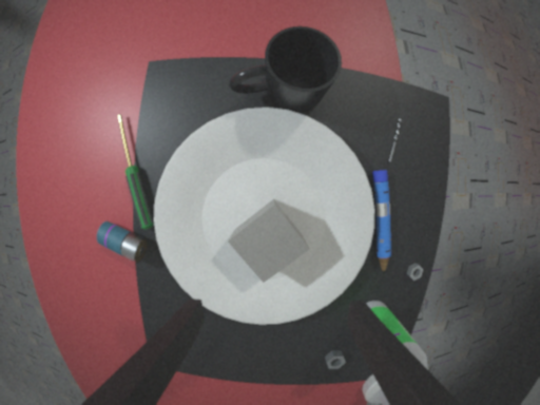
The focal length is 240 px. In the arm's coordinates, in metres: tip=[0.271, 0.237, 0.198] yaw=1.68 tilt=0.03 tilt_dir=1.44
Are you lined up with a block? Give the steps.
Block: pixel (268, 242)
Spot straight below the gripper: (272, 246)
Offset right in the image ≈ -0.005 m
Offset up in the image ≈ 0.004 m
Image right, in the arm's axes = (cos(yaw), sin(yaw)) = (cos(1.68), sin(1.68)) = (-0.109, 0.994)
Image up, in the arm's axes = (-sin(yaw), cos(yaw)) = (-0.994, -0.109)
Move = offset right * image right + offset up * image up = -0.005 * (-0.109, 0.994) + 0.004 * (-0.994, -0.109) = (-0.003, -0.005) m
New position = tip + move = (0.271, 0.237) + (-0.003, -0.005) = (0.268, 0.232) m
Length of the move = sqrt((-0.003)^2 + (-0.005)^2) = 0.006 m
Lined up (within 0.02 m)? 0.006 < 0.02, so yes
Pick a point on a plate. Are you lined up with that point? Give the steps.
Plate: pixel (240, 186)
Spot straight below the gripper: (272, 246)
Offset right in the image ≈ -0.035 m
Offset up in the image ≈ 0.053 m
Image right, in the arm's axes = (cos(yaw), sin(yaw)) = (cos(1.68), sin(1.68)) = (-0.109, 0.994)
Image up, in the arm's axes = (-sin(yaw), cos(yaw)) = (-0.994, -0.109)
Move = offset right * image right + offset up * image up = -0.035 * (-0.109, 0.994) + 0.053 * (-0.994, -0.109) = (-0.049, -0.041) m
New position = tip + move = (0.271, 0.237) + (-0.049, -0.041) = (0.222, 0.196) m
Length of the move = sqrt((-0.049)^2 + (-0.041)^2) = 0.064 m
Lined up (within 0.02 m)? 0.064 >= 0.02, so no
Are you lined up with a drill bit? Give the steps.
Drill bit: pixel (394, 142)
Spot straight below the gripper: (272, 246)
Offset right in the image ≈ 0.148 m
Offset up in the image ≈ 0.109 m
Image right, in the arm's axes = (cos(yaw), sin(yaw)) = (cos(1.68), sin(1.68)) = (-0.109, 0.994)
Image up, in the arm's axes = (-sin(yaw), cos(yaw)) = (-0.994, -0.109)
Move = offset right * image right + offset up * image up = 0.148 * (-0.109, 0.994) + 0.109 * (-0.994, -0.109) = (-0.124, 0.135) m
New position = tip + move = (0.271, 0.237) + (-0.124, 0.135) = (0.147, 0.372) m
Length of the move = sqrt((-0.124)^2 + 0.135^2) = 0.183 m
Lined up (within 0.02 m)? 0.183 >= 0.02, so no
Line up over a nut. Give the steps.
Nut: pixel (412, 269)
Spot straight below the gripper: (272, 246)
Offset right in the image ≈ 0.185 m
Offset up in the image ≈ -0.053 m
Image right, in the arm's axes = (cos(yaw), sin(yaw)) = (cos(1.68), sin(1.68)) = (-0.109, 0.994)
Image up, in the arm's axes = (-sin(yaw), cos(yaw)) = (-0.994, -0.109)
Move = offset right * image right + offset up * image up = 0.185 * (-0.109, 0.994) + (-0.053) * (-0.994, -0.109) = (0.033, 0.190) m
New position = tip + move = (0.271, 0.237) + (0.033, 0.190) = (0.304, 0.427) m
Length of the move = sqrt(0.033^2 + 0.190^2) = 0.193 m
Lined up to begin with (within 0.02 m)? 0.193 >= 0.02, so no
